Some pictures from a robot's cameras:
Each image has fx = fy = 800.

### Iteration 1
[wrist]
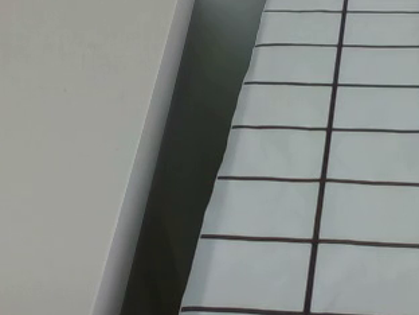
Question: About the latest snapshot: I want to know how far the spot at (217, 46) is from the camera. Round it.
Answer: around 63 centimetres

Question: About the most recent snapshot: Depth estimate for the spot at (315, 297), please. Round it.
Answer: around 32 centimetres


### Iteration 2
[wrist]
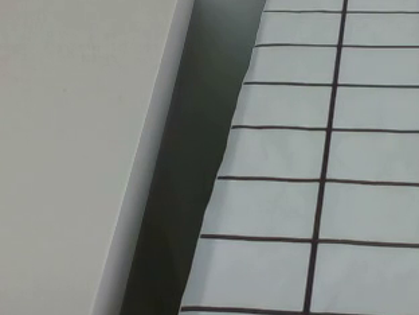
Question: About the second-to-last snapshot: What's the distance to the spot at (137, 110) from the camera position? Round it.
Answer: around 44 centimetres

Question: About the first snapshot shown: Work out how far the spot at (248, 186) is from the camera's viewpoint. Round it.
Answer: around 37 centimetres

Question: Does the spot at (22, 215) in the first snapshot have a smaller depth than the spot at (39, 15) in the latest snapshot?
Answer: yes

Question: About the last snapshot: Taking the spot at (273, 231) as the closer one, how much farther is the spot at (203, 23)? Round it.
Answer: around 27 centimetres

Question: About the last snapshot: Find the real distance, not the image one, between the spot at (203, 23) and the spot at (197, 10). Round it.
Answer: around 1 centimetre

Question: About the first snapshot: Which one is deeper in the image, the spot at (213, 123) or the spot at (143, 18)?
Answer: the spot at (213, 123)

